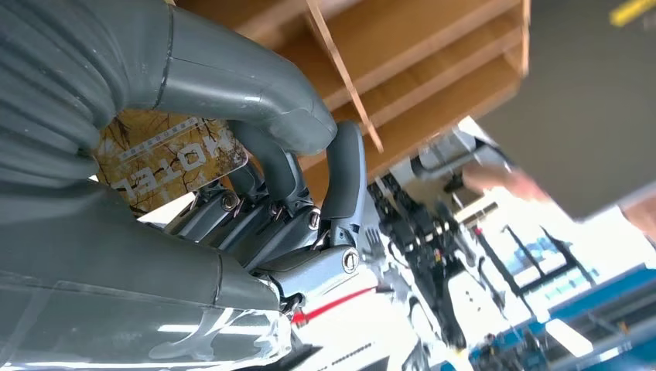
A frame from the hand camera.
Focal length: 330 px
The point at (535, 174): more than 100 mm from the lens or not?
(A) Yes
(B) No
(A) Yes
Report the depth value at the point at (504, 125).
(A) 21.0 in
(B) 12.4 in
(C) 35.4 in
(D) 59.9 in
(B) 12.4 in
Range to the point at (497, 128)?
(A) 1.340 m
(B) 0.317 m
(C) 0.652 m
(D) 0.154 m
(B) 0.317 m
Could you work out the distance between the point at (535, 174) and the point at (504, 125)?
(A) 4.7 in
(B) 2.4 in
(B) 2.4 in
